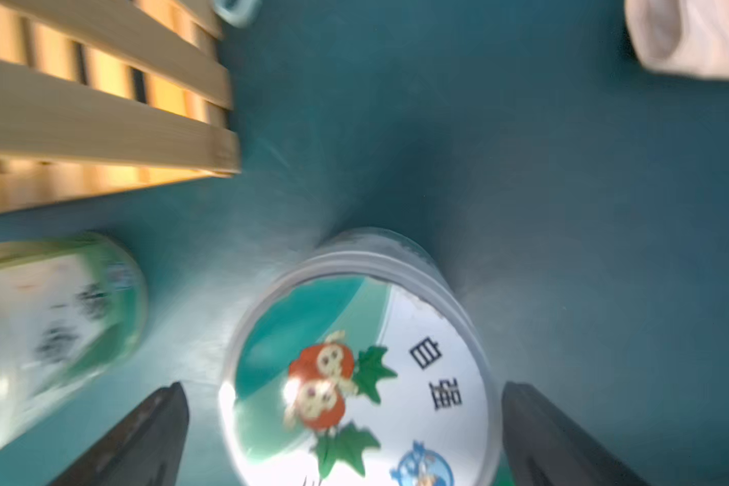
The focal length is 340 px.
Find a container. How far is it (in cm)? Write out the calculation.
Location: (358, 403)
Opposite edges: (221, 385), (492, 382)
Size in the image = sqrt((492 - 221)^2 + (385 - 382)^2) = 271 px
Actual size ≈ 7.5 cm
Distance from the camera = focal length * actual size / size in the image = 340 * 7.5 / 271 = 9.4 cm
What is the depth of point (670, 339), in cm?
16.9
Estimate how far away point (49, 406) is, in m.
0.154
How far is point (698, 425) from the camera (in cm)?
16.9
